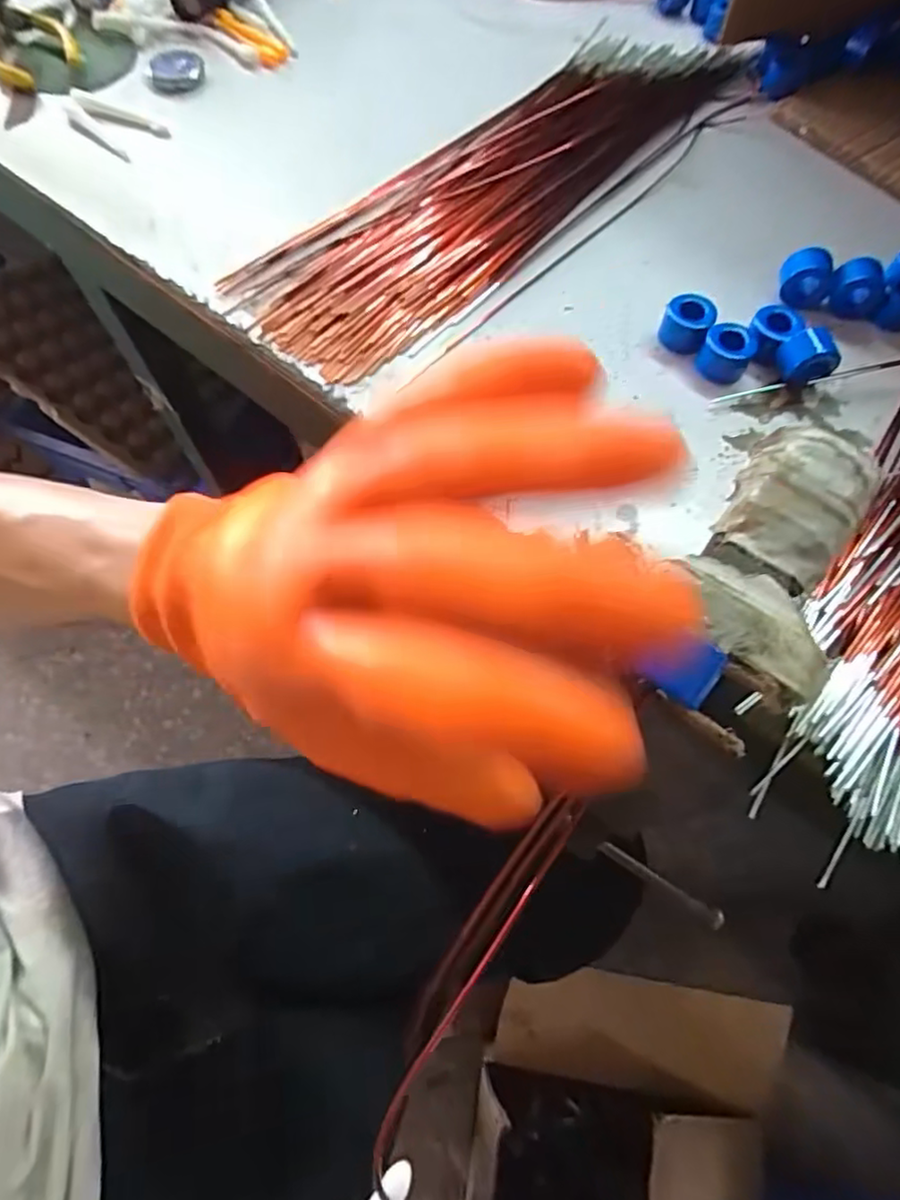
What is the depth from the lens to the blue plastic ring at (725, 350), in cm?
33.1
